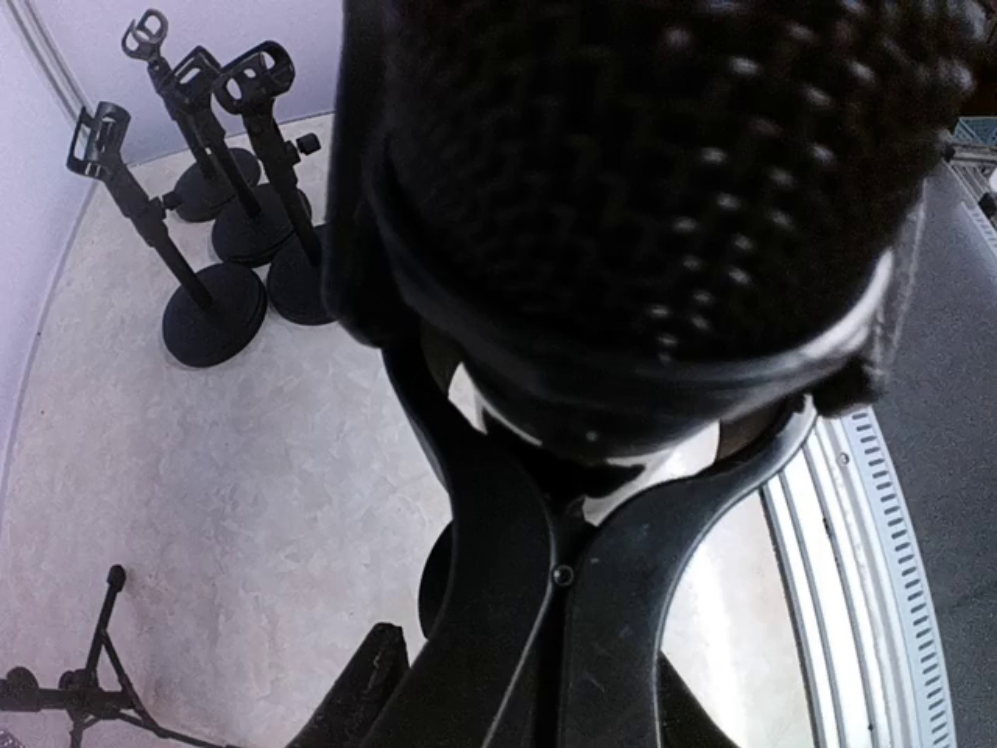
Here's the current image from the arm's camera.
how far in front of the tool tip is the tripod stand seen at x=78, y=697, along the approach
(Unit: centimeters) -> 6.6
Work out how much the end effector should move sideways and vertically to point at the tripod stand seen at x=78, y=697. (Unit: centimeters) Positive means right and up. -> (-28.3, -21.5)
